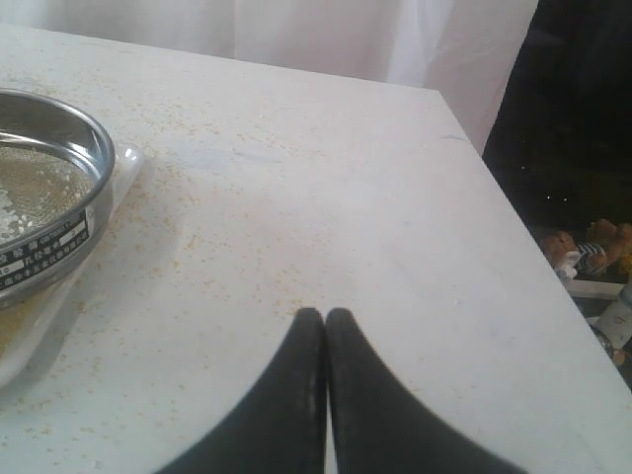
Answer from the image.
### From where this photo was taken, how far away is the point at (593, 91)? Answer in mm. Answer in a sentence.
The point at (593, 91) is at a depth of 1678 millimetres.

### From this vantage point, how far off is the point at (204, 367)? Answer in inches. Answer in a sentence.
Relative to the camera, the point at (204, 367) sits at a depth of 11.2 inches.

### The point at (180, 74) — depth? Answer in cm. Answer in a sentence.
The point at (180, 74) is at a depth of 60.8 centimetres.

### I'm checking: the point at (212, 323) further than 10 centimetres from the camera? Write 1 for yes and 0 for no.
1

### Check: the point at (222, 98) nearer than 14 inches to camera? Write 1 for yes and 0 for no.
0

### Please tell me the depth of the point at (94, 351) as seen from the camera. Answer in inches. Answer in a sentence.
The point at (94, 351) lies at roughly 11.0 inches from the camera.

